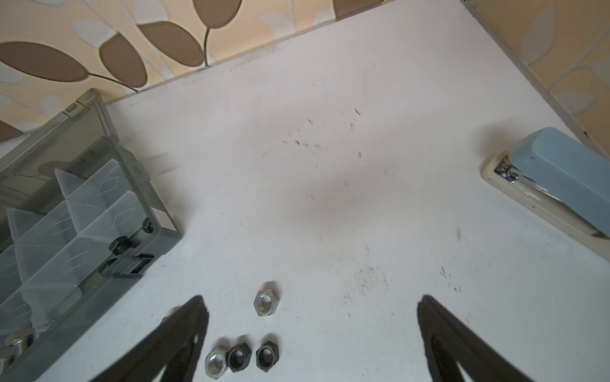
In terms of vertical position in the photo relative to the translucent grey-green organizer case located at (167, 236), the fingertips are further down.
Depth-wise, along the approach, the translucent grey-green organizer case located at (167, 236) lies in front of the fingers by 15 cm.
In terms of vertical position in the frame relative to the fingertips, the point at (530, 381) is further down.
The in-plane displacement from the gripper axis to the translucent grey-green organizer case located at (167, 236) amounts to 18 cm to the left and 8 cm down.
